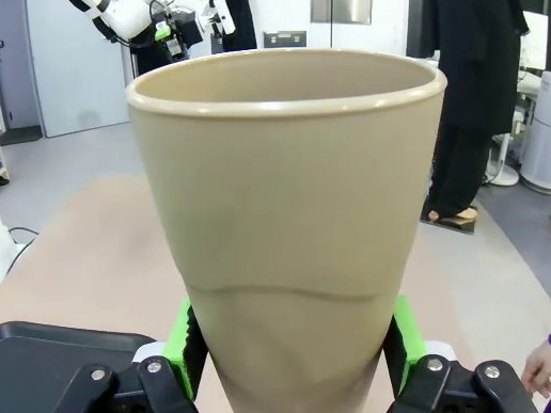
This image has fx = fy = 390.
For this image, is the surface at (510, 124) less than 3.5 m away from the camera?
Yes
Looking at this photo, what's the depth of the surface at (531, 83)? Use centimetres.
238.5 cm
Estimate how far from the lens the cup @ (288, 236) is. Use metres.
0.072 m
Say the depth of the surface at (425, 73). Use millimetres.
88 mm
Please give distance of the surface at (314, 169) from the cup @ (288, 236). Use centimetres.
1.5 cm
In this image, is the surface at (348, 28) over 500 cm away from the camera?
No
